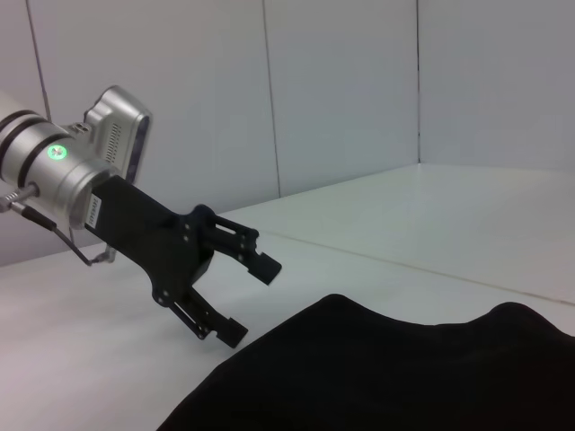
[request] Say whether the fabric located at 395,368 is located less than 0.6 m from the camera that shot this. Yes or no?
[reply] yes
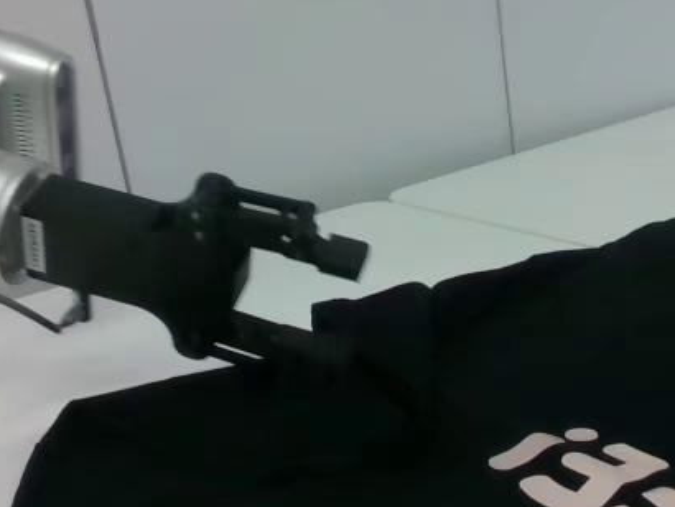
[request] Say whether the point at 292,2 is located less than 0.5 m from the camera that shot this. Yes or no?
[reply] no
